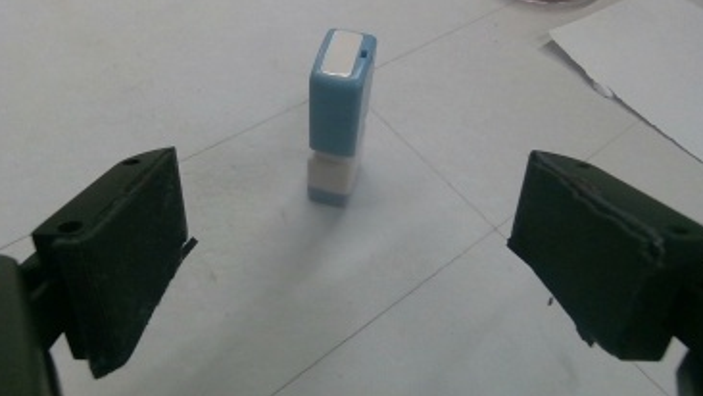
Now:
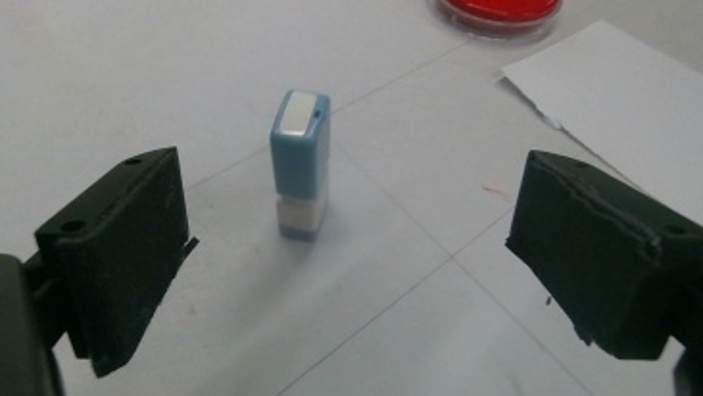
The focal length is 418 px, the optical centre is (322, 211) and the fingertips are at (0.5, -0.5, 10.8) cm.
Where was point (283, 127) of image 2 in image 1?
[325, 68]
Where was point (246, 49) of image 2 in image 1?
[272, 3]
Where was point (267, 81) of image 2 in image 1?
[294, 38]
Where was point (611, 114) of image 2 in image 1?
[669, 83]
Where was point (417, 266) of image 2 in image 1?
[458, 237]
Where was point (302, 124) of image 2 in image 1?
[347, 65]
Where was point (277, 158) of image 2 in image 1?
[315, 105]
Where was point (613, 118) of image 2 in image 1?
[671, 87]
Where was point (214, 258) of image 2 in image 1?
[236, 222]
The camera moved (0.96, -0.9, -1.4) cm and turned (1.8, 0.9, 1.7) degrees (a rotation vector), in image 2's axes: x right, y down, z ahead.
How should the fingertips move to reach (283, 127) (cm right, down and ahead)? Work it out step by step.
In image 1: (325, 68)
Lens distortion: small
Without the rotation = (325, 68) rotated by (-1.8, -0.9, -1.7) degrees = (314, 83)
Shift in y = 83 - 127 = -44 px
Pixels from centre = 83 - 211 = -128 px
Depth = (focal length * move down - pixels from centre * move ahead) / shift = (418 * (-0.9) - (-128) * (-1.4)) / (-44) = (-376.2 - 179.2) / (-44) = -555.4 / (-44) = 12.6 cm
Right of the camera = (x - centre x) * depth / focal length = (283 - 322) * 12.6 / 418 = -1.2 cm
Down from the camera = (y - centre y) * depth / focal length = (127 - 211) * 12.6 / 418 = -2.5 cm
From the fingertips = (right, down, depth) - fingertips = (-1.2, -2.5, 12.6) - (0.5, -0.5, 10.8) = (-1.7, -2.0, 1.8) cm
Is that point where the fingertips would close? no
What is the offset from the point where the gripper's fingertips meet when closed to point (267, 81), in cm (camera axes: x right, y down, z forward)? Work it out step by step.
In image 1: (294, 38)
Lens distortion: small
Without the rotation = (294, 38) rotated by (-1.8, -0.9, -1.7) degrees = (283, 54)
Shift in y = 54 - 81 = -27 px
Pixels from centre = 54 - 211 = -157 px
Depth = (focal length * move down - pixels from centre * move ahead) / shift = (418 * (-0.9) - (-157) * (-1.4)) / (-27) = (-376.2 - 219.8) / (-27) = -596 / (-27) = 22.1 cm
Right of the camera = (x - centre x) * depth / focal length = (267 - 322) * 22.1 / 418 = -2.9 cm
Down from the camera = (y - centre y) * depth / focal length = (81 - 211) * 22.1 / 418 = -6.9 cm
From the fingertips = (right, down, depth) - fingertips = (-2.9, -6.9, 22.1) - (0.5, -0.5, 10.8) = (-3.4, -6.4, 11.3) cm
Is that point where the fingertips would close? no
